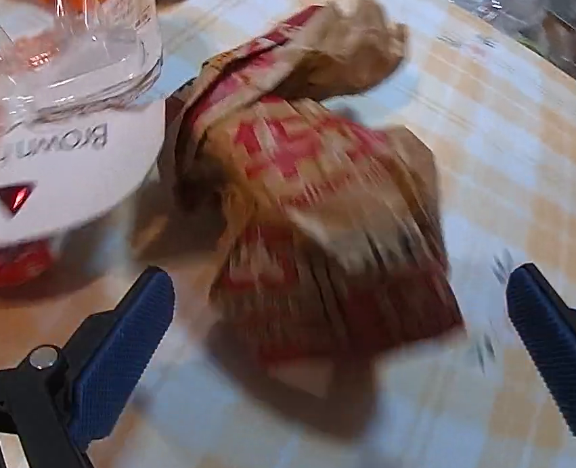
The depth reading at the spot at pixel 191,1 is 0.25 m.
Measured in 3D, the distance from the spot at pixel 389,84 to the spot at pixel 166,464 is 0.24 m.
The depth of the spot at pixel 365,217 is 0.12 m.
